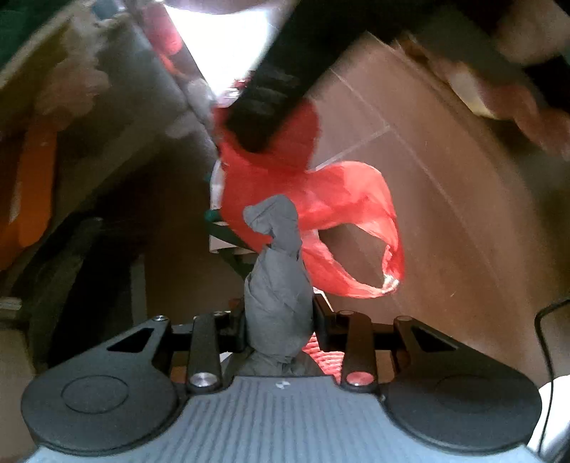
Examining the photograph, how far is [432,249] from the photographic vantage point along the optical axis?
1.116 ft

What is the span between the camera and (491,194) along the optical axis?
0.334 m

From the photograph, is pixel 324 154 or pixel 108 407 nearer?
pixel 108 407

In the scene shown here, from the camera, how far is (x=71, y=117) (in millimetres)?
306

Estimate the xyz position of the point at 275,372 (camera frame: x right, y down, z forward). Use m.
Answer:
(-0.003, 0.057, 0.104)

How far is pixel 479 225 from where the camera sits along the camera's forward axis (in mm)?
333

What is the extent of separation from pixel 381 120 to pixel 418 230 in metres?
0.179

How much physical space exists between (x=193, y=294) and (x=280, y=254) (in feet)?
0.885

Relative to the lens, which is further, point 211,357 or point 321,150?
point 321,150

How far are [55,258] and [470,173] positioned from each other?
66.9 centimetres

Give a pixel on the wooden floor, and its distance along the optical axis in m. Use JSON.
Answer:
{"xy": [463, 214], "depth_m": 0.339}

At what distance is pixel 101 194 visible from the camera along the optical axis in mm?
307

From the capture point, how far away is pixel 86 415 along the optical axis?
0.036 meters

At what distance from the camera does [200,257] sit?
1.158 ft

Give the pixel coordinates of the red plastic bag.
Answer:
(321,199)

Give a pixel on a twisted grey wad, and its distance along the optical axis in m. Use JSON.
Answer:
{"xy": [278, 278], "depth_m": 0.111}

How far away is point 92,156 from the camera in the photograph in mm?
317

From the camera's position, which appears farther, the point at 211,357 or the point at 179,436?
the point at 211,357

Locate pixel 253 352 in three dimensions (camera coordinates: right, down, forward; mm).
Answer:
(-12, 50, 108)

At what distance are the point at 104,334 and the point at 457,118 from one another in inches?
26.91
